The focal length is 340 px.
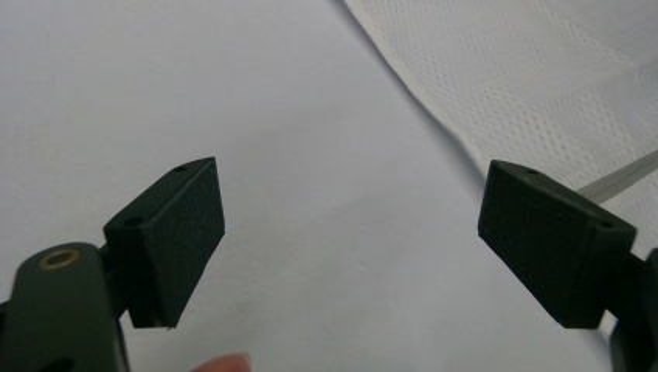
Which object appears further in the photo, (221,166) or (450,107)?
(450,107)

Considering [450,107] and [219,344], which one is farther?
[450,107]

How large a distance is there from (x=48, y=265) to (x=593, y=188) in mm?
270

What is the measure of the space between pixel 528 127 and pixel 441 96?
6.4 centimetres

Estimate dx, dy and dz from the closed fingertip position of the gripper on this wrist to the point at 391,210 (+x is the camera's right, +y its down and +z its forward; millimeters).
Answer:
(25, 11, 75)

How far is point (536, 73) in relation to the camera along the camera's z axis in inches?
10.58

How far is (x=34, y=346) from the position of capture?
0.159ft

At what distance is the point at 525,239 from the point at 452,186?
11.6 centimetres

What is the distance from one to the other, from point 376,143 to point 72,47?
201 mm

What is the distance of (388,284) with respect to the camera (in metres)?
0.164

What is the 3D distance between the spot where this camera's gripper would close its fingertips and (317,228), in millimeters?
67

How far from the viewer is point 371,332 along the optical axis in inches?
5.97

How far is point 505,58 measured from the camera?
274 mm

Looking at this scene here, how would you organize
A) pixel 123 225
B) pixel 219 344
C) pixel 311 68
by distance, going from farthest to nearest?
pixel 311 68, pixel 219 344, pixel 123 225

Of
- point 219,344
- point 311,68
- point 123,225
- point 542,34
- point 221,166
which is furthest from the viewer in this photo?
point 542,34

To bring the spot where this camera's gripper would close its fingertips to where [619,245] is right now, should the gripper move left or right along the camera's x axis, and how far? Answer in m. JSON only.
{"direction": "right", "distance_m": 0.051}

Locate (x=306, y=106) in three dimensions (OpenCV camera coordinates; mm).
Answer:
(-14, -51, 216)

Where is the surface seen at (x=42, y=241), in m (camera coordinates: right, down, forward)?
(-0.129, 0.025, 0.150)

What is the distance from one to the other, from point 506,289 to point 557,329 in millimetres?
30

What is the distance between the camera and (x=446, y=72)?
0.254 metres

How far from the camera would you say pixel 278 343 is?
0.143m

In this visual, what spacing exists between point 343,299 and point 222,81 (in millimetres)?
153

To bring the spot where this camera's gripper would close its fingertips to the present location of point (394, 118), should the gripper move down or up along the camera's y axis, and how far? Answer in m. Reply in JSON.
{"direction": "up", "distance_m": 0.047}

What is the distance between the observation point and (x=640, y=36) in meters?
0.321

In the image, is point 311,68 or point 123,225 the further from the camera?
point 311,68

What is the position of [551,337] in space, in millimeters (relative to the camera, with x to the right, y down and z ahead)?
(109, 74, 164)

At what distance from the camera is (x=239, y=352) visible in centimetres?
14.0
